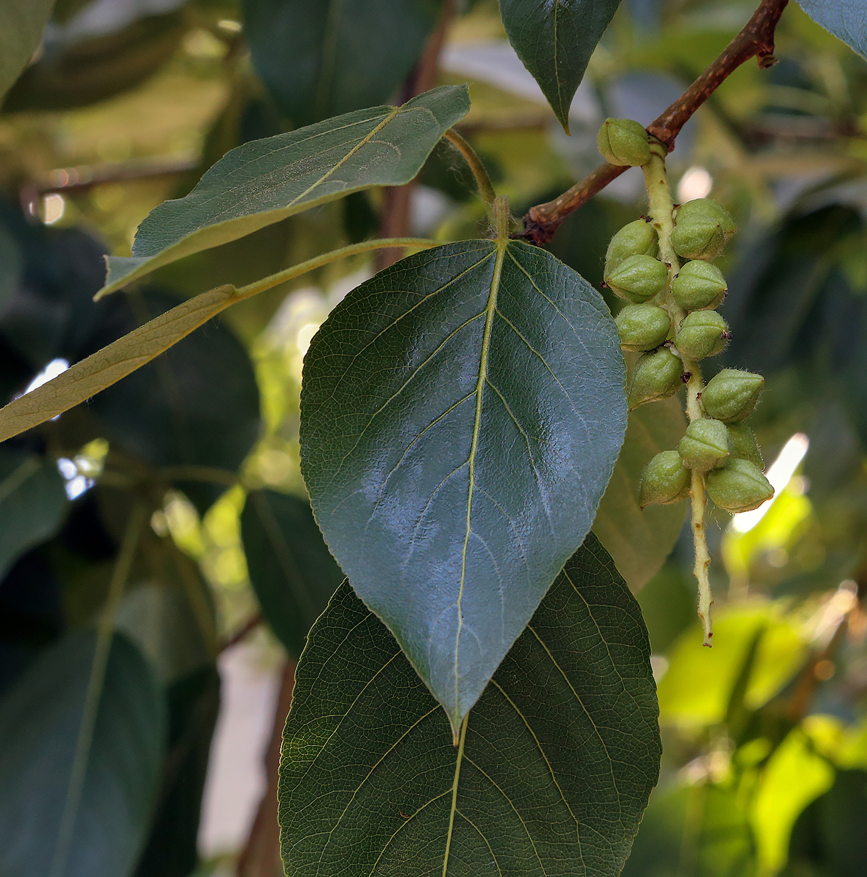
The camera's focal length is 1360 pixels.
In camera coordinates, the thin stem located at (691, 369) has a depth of 20.2 centimetres.
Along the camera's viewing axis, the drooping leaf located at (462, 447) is 19.8 centimetres out.
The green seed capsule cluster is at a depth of 19.8 centimetres.
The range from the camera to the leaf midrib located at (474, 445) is 19.8 centimetres.
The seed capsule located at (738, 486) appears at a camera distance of 19.0 centimetres.
